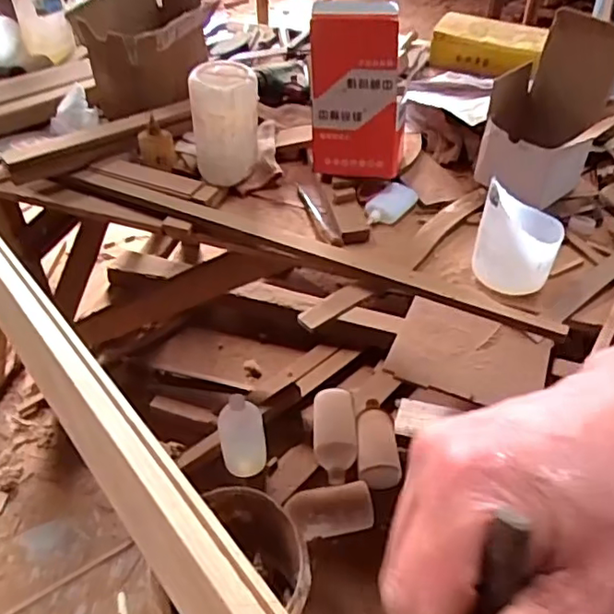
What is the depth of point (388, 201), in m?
0.87
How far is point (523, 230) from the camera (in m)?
0.72
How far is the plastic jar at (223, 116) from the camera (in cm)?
85.5
